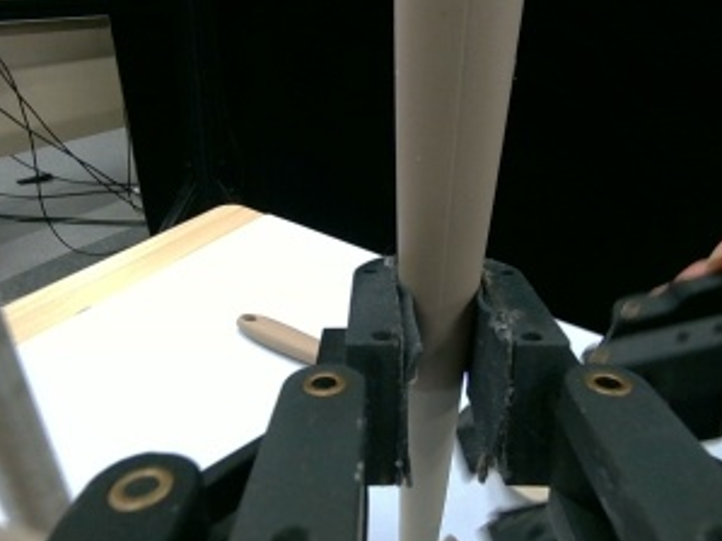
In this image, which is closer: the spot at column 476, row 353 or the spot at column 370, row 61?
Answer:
the spot at column 476, row 353
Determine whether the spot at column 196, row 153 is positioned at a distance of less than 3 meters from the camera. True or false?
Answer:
true
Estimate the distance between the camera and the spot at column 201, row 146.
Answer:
1.423 meters
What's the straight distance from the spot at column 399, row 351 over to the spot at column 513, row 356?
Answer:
0.017 meters
